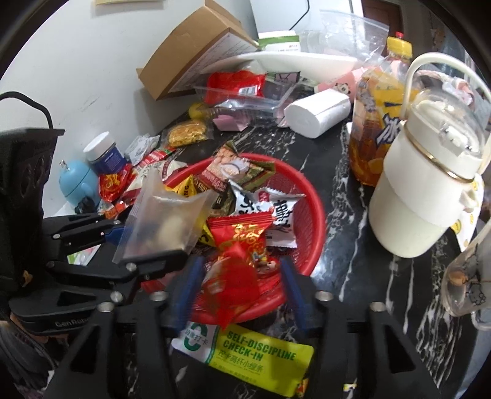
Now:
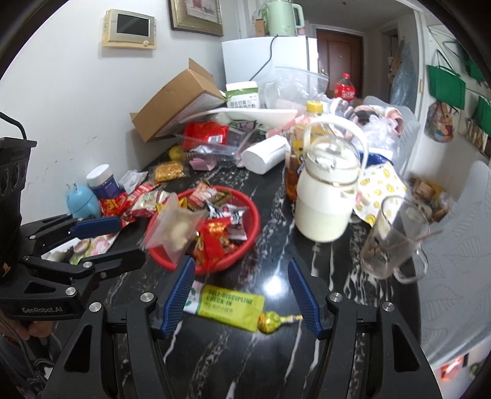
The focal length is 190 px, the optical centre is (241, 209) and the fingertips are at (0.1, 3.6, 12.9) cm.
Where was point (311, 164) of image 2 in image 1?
[426, 135]
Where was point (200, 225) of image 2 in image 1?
[216, 226]
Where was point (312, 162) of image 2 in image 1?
[432, 130]
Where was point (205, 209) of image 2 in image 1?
[225, 196]
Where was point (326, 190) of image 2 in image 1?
[445, 185]
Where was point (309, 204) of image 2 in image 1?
[409, 202]
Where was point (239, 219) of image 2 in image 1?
[288, 217]
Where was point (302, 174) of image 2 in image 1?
[399, 147]
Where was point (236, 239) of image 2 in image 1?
[278, 247]
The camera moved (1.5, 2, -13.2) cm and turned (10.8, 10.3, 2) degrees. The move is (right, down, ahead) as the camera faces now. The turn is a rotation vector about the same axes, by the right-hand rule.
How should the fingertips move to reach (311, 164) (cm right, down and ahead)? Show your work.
Same point in image 1: (426, 135)
Lens distortion: too large to triangulate
Depth by eye ~ 23.4 cm
Right of the camera ~ 9.3 cm
Down from the camera ~ -5.9 cm
From the fingertips = (right, down, depth) - fingertips = (9.3, -5.9, 23.4) - (0.1, 3.6, 12.9) = (9.2, -9.5, 10.5) cm
Is that point where the fingertips would close? no
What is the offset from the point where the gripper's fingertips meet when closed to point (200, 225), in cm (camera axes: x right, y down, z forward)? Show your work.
Same point in image 1: (216, 226)
Lens distortion: small
With the camera's turn undone = (216, 226) rotated by (-10.8, -10.3, -2) degrees = (180, 266)
Disparity in y = 266 - 225 = 41 px
Pixels from centre = 266 - 209 = 57 px
Depth = (focal length * move down - pixels from centre * move ahead) / disparity = (190 * 2 - 57 * (-13.2)) / 41 = (380 - (-752.4)) / 41 = 1132.4 / 41 = 27.6 cm
Right of the camera = (x - centre x) * depth / focal length = (200 - 241) * 27.6 / 190 = -6.0 cm
Down from the camera = (y - centre y) * depth / focal length = (225 - 209) * 27.6 / 190 = 2.3 cm
From the fingertips = (right, down, depth) - fingertips = (-6.0, 2.3, 27.6) - (0.1, 3.6, 12.9) = (-6.1, -1.3, 14.7) cm
Is that point where the fingertips would close? no
